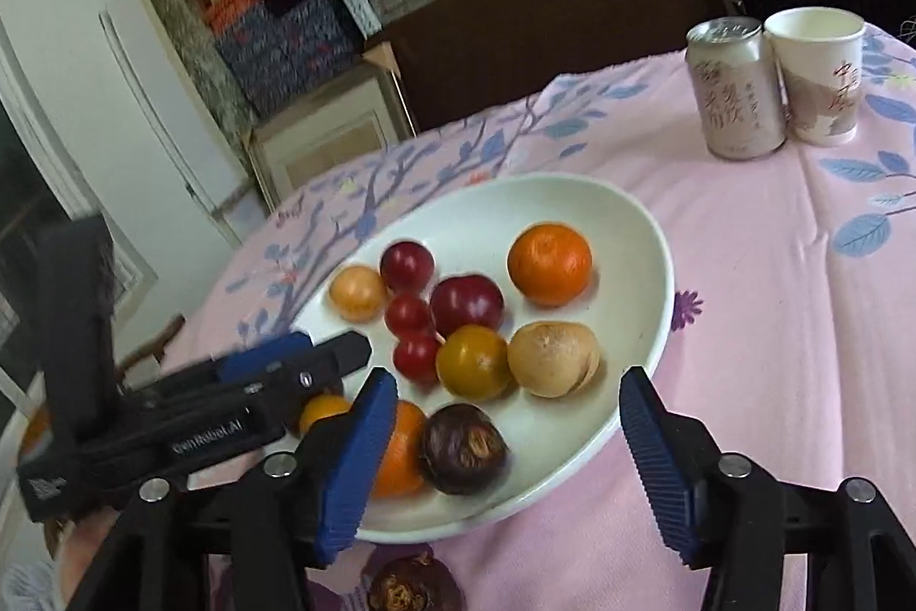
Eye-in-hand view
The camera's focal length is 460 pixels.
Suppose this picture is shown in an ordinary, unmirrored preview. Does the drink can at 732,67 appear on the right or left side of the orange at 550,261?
right

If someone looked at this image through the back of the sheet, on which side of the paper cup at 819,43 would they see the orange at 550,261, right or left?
right

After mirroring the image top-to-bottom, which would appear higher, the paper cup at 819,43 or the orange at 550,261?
the orange

